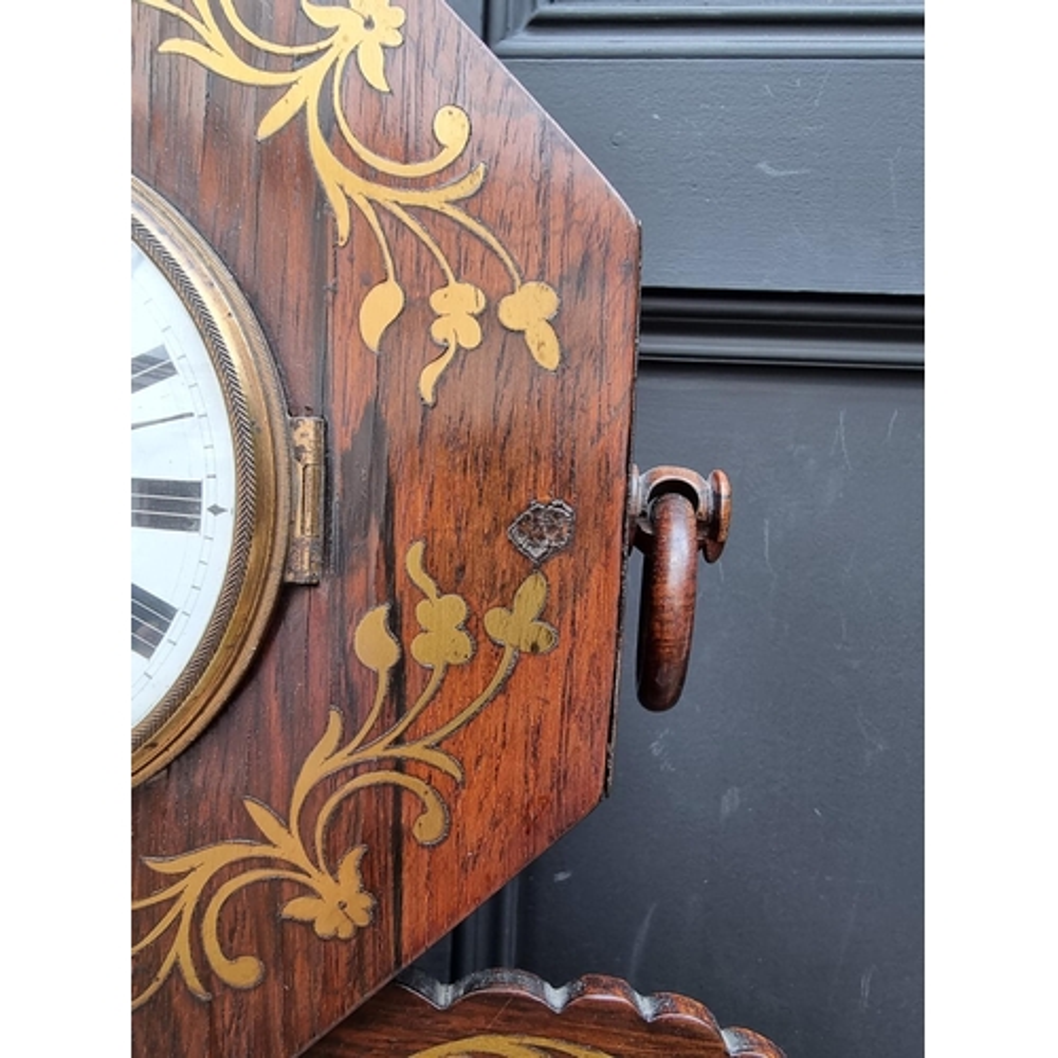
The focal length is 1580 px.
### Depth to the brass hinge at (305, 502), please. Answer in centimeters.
47.5 centimeters

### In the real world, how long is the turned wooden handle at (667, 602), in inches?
2.5 inches

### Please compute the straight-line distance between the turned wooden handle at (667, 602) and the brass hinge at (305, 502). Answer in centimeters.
11.3 centimeters

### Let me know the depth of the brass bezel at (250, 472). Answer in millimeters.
467 millimeters

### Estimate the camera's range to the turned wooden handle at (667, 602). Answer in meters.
0.469 meters

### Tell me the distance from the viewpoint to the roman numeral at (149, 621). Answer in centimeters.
47.2 centimeters

